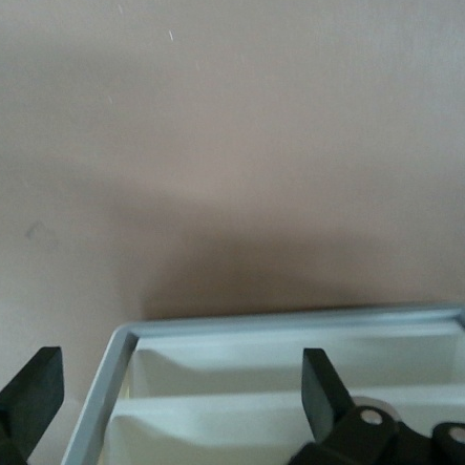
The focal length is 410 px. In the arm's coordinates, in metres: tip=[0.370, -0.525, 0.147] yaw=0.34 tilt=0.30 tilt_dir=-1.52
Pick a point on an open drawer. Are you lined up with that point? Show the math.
Open drawer: at (290, 380)
Where the gripper would land: (211, 225)
Gap right in the image ≈ 0.064 m
Gap up in the image ≈ -0.123 m
Image right, in the arm's axes = (cos(yaw), sin(yaw)) = (cos(0.34), sin(0.34)) = (0.943, 0.333)
Image up, in the arm's axes = (-sin(yaw), cos(yaw)) = (-0.333, 0.943)
Move = gap right · image right + gap up · image up = 0.064 · (0.943, 0.333) + (-0.123) · (-0.333, 0.943) = (0.101, -0.095) m
New position = tip + move = (0.370, -0.525) + (0.101, -0.095) = (0.471, -0.620) m
Distance to move = √(0.101² + (-0.095)²) = 0.139 m
Lined up (within 0.02 m)? 0.139 ≥ 0.02, so no
